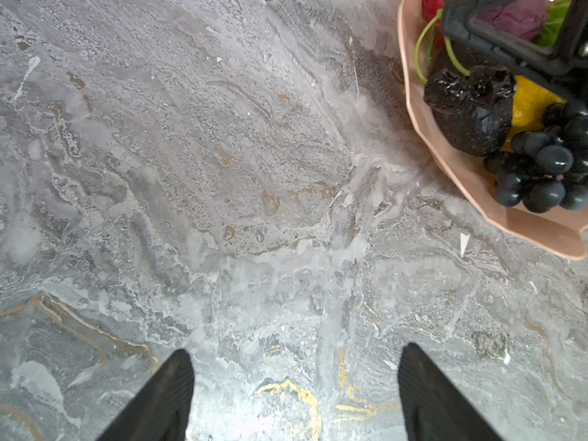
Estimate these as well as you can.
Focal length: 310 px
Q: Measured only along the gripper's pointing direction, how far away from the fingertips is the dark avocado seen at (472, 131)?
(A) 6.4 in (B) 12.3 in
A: (A) 6.4 in
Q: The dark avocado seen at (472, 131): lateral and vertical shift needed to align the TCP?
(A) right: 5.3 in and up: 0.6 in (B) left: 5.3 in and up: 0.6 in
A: (A) right: 5.3 in and up: 0.6 in
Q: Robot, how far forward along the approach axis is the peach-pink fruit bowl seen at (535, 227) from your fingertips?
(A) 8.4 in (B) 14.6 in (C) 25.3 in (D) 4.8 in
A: (D) 4.8 in
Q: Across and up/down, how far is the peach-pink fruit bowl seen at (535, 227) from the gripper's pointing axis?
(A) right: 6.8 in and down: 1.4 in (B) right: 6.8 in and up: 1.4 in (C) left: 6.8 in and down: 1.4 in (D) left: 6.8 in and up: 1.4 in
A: (A) right: 6.8 in and down: 1.4 in
